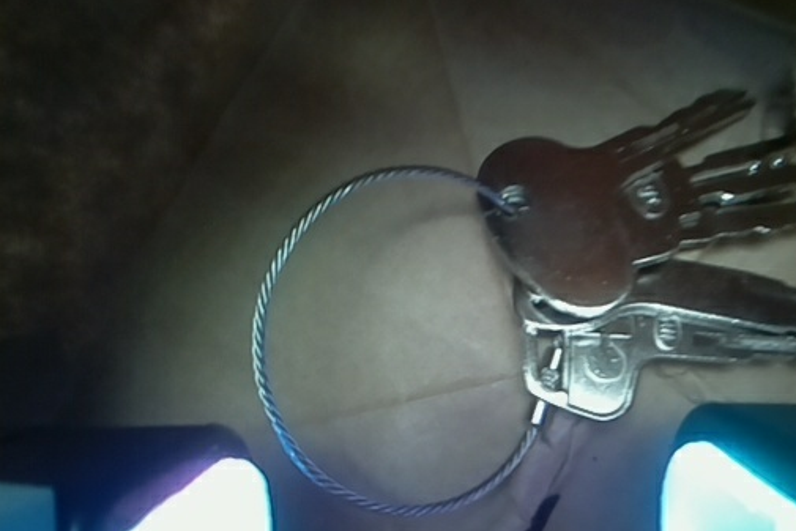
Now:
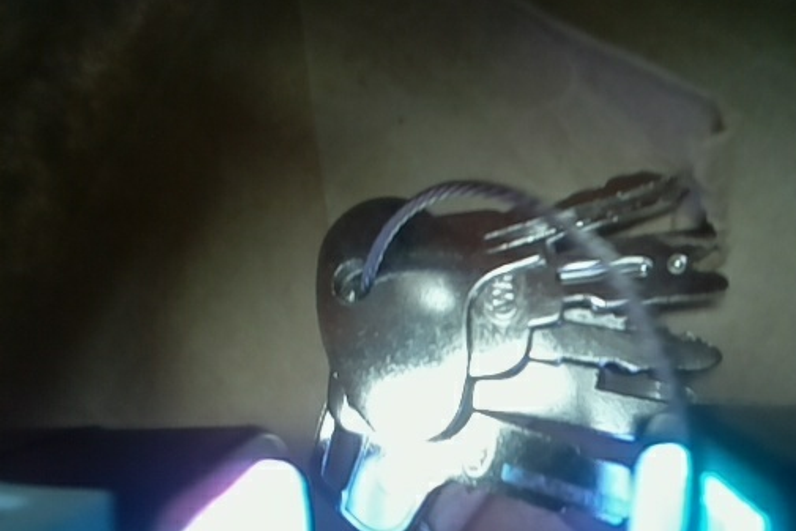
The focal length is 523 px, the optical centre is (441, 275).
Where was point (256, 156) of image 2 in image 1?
[387, 98]
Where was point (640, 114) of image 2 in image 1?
[730, 52]
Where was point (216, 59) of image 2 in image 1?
[337, 14]
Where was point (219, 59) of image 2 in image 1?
[340, 14]
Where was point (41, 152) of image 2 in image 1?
[166, 97]
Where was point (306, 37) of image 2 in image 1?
out of view
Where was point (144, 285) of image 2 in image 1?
[278, 222]
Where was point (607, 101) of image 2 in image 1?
[703, 43]
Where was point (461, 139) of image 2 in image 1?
[582, 75]
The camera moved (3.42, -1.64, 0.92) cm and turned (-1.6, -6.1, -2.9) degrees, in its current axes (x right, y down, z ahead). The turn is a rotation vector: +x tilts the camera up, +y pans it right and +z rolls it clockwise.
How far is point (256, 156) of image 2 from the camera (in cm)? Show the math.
Same point in image 1: (387, 98)
Lens distortion: small
Corrected for the turn = (387, 98) rotated by (1.6, 6.1, 2.9) degrees = (452, 81)
Shift in x = 452 - 256 = 196 px
Pixels from centre = 452 - 441 = 11 px
Depth = (focal length × move right - pixels from centre × move ahead) / shift = (523 × 3.42 - 11 × 0.92) / 196 = (1788.66 - 10.12) / 196 = 1778.54 / 196 = 9.1 cm
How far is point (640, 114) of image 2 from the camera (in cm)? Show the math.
Same point in image 1: (730, 52)
Lens distortion: too large to triangulate
Estimated depth ≈ 7.3 cm
